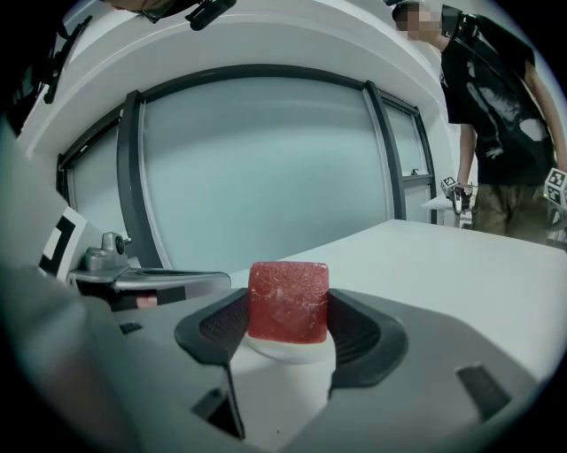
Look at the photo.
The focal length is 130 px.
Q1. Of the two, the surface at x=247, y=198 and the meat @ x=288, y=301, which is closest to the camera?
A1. the meat @ x=288, y=301

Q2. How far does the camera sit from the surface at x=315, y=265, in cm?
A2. 9.2 centimetres

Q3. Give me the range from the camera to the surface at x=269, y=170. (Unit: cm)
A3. 67.1 centimetres

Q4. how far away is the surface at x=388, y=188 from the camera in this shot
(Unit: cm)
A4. 91.4 centimetres

